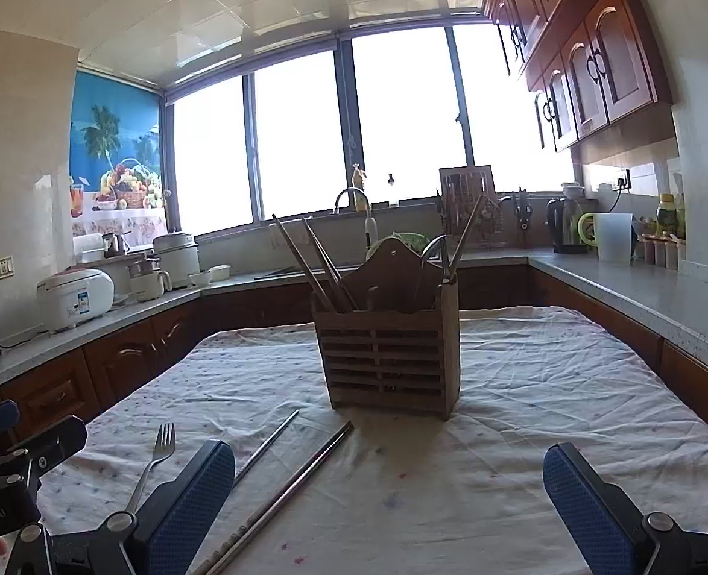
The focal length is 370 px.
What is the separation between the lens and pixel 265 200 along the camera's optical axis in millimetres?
2333

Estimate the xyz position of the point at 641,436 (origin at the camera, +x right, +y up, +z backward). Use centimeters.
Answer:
(26.1, -12.8, -24.2)

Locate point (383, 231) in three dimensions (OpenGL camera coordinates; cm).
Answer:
(15.2, 29.7, -195.8)

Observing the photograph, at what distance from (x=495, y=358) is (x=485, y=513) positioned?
0.31 meters

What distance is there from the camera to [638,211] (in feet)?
4.00

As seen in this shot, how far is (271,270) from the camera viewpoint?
1970 mm

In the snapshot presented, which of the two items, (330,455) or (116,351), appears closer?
(330,455)

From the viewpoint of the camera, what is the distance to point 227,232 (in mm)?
2250

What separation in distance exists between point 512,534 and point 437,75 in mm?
2338

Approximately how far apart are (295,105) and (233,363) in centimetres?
204.5

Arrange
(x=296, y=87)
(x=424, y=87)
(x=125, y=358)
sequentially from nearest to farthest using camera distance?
(x=125, y=358) < (x=424, y=87) < (x=296, y=87)

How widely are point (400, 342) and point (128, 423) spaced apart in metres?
0.39

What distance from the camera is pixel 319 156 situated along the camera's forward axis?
2.21 m

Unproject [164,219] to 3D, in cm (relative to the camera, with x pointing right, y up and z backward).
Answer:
(-133.9, 51.0, -235.8)

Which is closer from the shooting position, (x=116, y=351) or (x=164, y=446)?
(x=164, y=446)

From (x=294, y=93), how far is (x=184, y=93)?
2.896 feet

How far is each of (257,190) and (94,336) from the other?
1.51 meters

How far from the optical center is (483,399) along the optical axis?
38.6cm

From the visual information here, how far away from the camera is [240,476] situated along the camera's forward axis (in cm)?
29.8

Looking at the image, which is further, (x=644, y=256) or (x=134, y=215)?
(x=134, y=215)

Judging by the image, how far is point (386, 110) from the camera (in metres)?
2.07

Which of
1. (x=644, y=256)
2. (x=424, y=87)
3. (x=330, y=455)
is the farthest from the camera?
(x=424, y=87)

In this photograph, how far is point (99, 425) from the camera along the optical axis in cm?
42.5
